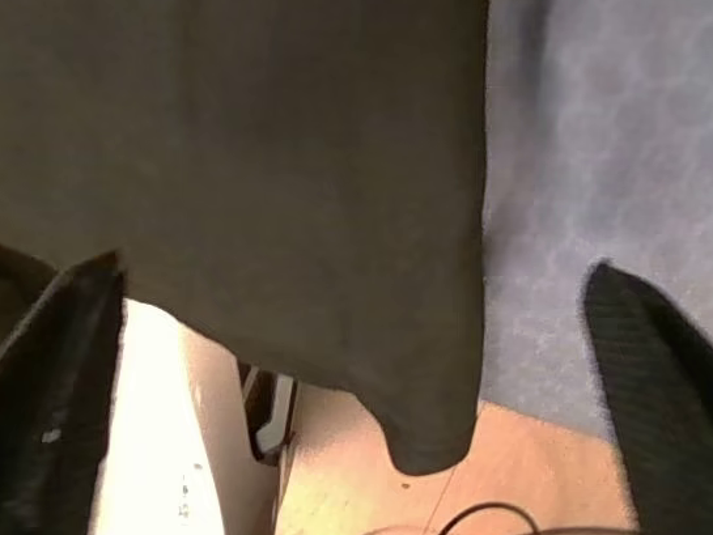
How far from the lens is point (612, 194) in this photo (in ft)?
0.455

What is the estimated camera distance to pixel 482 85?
13.6cm

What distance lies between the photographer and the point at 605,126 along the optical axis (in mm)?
131

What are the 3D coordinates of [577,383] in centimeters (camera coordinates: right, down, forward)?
(4.4, 2.4, 17.3)

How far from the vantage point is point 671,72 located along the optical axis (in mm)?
125

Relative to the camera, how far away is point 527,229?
0.147 meters

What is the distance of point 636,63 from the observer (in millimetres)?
125

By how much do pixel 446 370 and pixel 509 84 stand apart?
66mm

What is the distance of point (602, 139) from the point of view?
0.133 meters

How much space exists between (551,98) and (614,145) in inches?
0.50

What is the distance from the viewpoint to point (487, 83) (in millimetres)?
134

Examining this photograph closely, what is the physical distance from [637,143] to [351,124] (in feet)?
0.153

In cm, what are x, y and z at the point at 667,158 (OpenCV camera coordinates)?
(4.7, -1.6, 13.3)

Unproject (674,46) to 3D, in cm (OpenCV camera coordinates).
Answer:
(4.4, -3.1, 12.3)

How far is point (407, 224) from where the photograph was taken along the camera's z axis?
0.513ft
